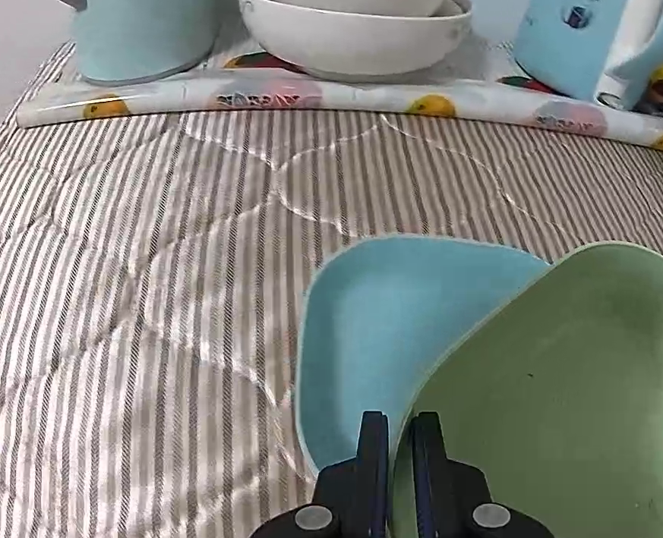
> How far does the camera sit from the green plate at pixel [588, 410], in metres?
It's roughly 0.142 metres from the lens.
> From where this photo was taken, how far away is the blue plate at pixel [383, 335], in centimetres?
22.0 centimetres or so.
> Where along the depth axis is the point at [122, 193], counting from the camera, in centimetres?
Depth: 27.5 centimetres.
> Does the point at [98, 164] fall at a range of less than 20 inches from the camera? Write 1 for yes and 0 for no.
1
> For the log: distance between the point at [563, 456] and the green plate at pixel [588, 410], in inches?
approx 0.8 inches
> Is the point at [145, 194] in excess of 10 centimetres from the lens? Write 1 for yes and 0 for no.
1
